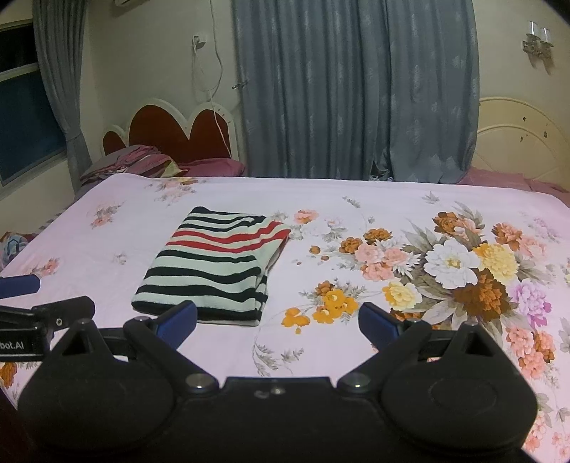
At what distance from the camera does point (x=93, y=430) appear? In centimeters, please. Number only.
3.2

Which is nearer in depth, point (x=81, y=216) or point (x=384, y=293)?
point (x=384, y=293)

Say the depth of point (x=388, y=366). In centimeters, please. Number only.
6.1

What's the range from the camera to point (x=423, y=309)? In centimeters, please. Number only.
35.1

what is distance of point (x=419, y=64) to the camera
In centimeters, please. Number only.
118.7

